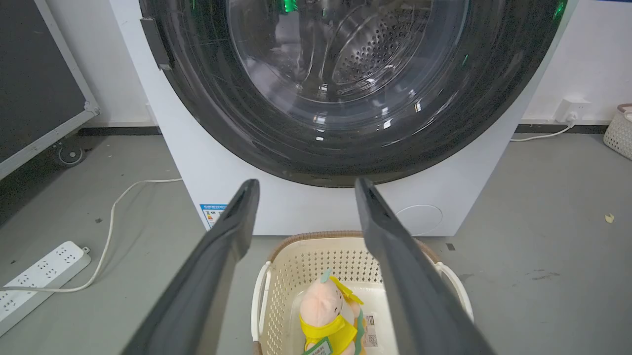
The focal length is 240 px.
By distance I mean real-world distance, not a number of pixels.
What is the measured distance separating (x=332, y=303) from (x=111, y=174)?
937mm

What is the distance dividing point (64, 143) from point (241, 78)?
3.194ft

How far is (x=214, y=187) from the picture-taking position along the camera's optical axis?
495 millimetres

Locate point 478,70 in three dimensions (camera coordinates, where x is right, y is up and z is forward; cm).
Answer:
(21.3, 13.0, 30.2)

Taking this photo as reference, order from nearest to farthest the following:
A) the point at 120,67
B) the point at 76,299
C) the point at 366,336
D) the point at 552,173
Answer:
the point at 366,336 → the point at 76,299 → the point at 552,173 → the point at 120,67

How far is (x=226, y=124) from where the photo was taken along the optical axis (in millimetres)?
364

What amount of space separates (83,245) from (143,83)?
0.559 meters

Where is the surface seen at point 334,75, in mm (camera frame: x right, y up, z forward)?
(34, 158, 394)

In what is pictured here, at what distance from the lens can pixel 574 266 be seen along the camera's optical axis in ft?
1.774

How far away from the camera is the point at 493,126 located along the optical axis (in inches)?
15.31

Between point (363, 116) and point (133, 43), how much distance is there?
1.166 ft

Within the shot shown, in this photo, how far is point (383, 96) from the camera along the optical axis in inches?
15.70

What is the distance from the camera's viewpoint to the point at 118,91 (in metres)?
0.948

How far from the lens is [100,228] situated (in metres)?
0.669

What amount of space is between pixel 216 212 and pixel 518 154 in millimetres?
1068

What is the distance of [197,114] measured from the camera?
0.357 meters

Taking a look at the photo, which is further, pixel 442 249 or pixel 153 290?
pixel 442 249

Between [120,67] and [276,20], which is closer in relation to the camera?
[276,20]

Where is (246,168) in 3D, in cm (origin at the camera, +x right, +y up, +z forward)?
(-12.7, 0.6, 45.9)

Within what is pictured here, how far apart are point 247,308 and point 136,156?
812mm

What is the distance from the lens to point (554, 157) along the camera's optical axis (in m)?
0.869

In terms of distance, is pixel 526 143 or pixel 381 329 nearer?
pixel 381 329

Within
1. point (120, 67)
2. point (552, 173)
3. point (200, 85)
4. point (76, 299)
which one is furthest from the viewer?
point (120, 67)
